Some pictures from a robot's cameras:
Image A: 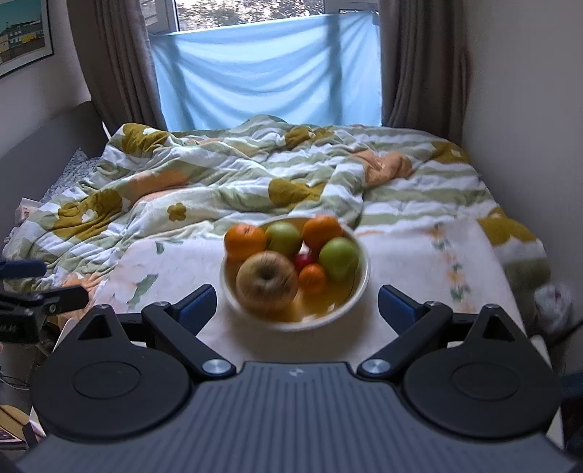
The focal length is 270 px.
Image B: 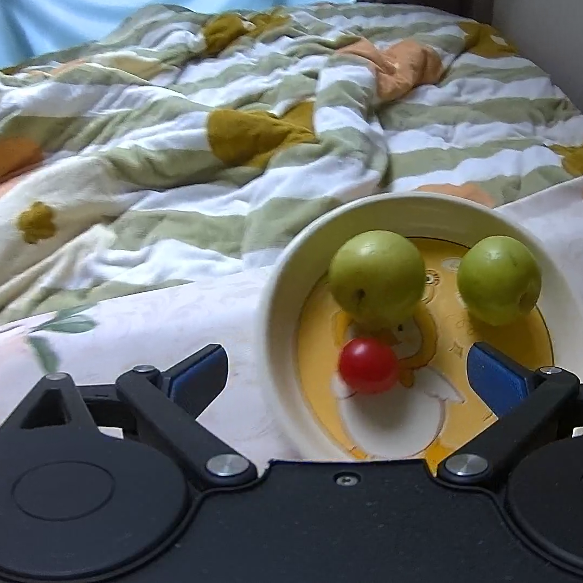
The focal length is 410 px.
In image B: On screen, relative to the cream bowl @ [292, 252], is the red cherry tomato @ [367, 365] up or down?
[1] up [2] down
[2] down
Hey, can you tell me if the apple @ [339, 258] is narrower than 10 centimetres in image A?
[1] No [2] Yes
[2] Yes
